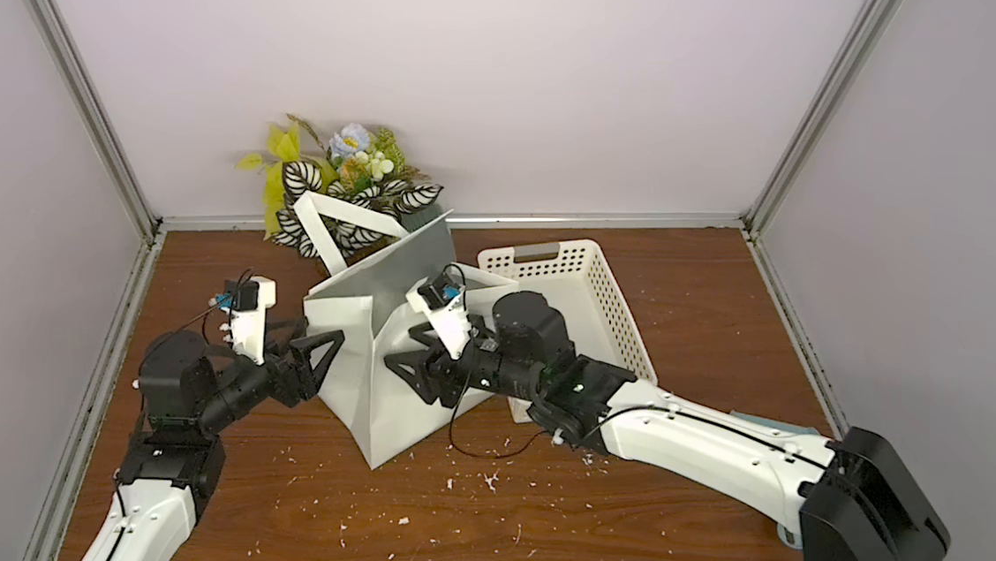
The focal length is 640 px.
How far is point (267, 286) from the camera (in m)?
0.695
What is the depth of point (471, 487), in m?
0.902
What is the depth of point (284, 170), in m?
0.903
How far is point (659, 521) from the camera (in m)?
0.879
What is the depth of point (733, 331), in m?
1.073
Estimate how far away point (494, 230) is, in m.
1.235
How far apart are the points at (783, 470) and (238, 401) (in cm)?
50.3
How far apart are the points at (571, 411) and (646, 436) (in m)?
0.073
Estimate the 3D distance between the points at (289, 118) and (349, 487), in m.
0.582
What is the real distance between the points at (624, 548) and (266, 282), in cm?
58.5
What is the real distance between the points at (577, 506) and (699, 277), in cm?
50.7
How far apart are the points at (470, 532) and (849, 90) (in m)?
0.891
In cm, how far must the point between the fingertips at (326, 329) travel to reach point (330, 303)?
4.0
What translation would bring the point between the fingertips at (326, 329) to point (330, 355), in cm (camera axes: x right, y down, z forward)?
1.1, 2.6, -4.0
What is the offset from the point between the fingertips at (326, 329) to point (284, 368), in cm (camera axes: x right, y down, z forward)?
-3.2, 3.5, -9.0
